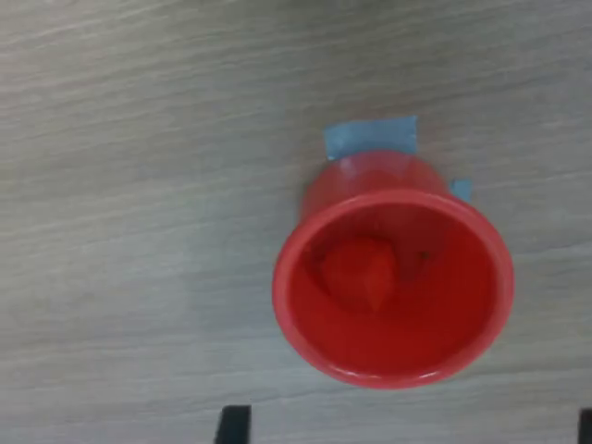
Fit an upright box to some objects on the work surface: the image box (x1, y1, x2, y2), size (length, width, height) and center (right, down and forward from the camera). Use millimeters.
1. red cup: [273, 151, 513, 388]; [90, 89, 76]; [39, 14, 258] mm

